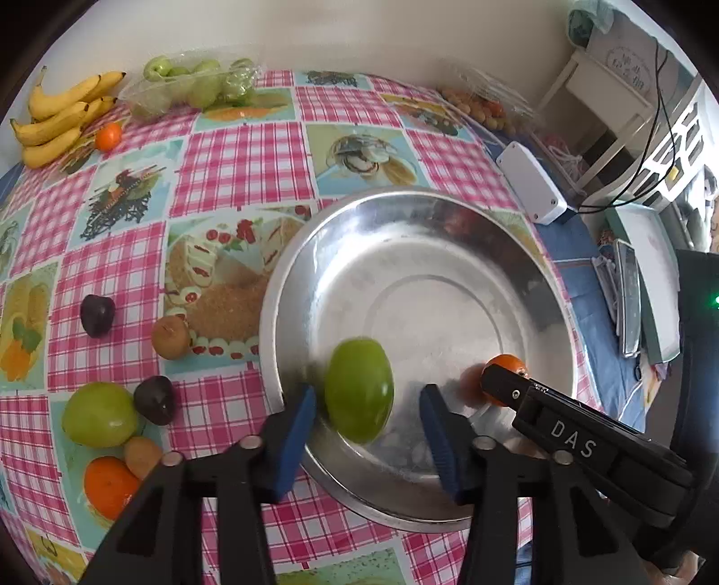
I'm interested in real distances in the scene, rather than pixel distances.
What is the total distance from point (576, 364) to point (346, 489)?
0.198 m

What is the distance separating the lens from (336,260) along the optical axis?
0.180 metres

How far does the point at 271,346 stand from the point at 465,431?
9.4 cm

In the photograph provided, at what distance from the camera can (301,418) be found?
9.3 centimetres

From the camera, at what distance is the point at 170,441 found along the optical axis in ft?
0.400

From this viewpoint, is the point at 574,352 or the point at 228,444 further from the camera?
the point at 574,352

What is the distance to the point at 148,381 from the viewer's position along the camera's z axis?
0.377 ft

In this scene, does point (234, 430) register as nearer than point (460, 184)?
Yes

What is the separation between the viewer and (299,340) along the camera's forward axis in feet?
0.504

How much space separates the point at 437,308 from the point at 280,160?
0.620 ft

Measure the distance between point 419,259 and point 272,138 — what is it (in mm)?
189

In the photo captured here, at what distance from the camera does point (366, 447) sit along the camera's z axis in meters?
0.152

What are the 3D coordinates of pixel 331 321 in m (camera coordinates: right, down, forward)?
(-0.021, 0.003, 0.173)

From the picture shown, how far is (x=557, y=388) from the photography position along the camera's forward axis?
0.178m

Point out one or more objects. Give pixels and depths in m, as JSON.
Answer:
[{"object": "large steel bowl", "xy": [450, 225], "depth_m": 0.212}, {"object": "blurred green apple", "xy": [358, 390], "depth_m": 0.127}, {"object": "white box", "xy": [533, 182], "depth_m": 0.269}]

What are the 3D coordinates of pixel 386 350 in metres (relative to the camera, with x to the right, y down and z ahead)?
(0.014, 0.022, 0.177)

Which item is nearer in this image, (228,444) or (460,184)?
(228,444)

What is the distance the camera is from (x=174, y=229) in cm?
16.6
